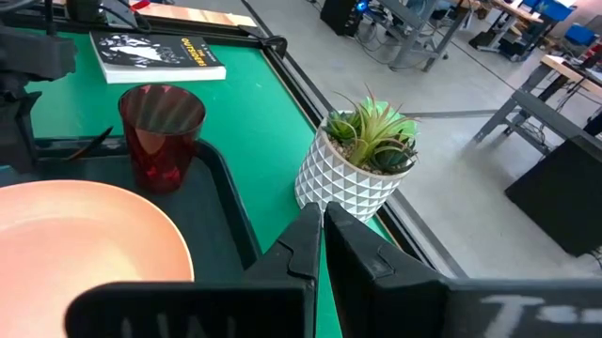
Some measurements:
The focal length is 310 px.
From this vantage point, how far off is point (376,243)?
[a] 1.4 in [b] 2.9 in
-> [b]
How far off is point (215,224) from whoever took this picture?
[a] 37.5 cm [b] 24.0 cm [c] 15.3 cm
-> [a]
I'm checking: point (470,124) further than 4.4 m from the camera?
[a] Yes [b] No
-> [b]
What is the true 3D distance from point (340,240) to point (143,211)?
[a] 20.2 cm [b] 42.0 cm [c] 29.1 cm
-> [c]
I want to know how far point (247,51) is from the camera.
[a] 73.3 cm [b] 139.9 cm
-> [a]
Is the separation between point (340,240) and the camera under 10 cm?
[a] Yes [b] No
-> [a]
